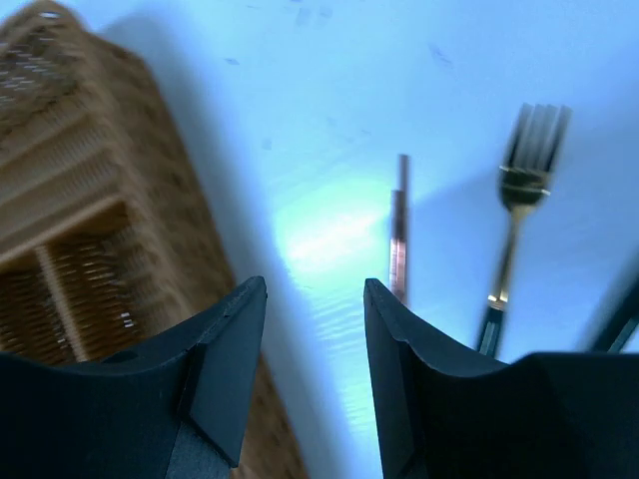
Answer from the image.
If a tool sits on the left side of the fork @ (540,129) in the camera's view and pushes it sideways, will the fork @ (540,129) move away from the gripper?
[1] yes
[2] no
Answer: [1] yes
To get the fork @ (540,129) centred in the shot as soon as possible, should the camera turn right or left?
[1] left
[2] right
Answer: [2] right
